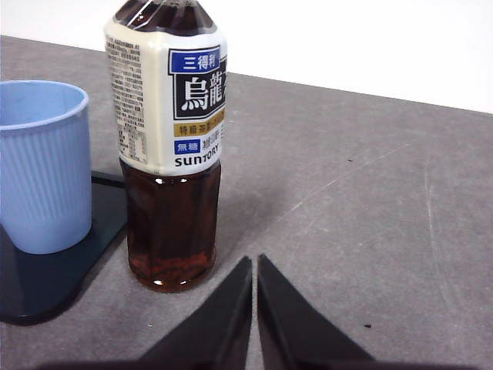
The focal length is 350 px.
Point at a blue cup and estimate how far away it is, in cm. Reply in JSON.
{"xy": [45, 153], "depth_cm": 21.0}
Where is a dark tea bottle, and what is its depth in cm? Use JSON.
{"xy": [166, 52], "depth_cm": 15.6}
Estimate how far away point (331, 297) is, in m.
0.256
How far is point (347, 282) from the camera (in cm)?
27.0
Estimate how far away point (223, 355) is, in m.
0.072
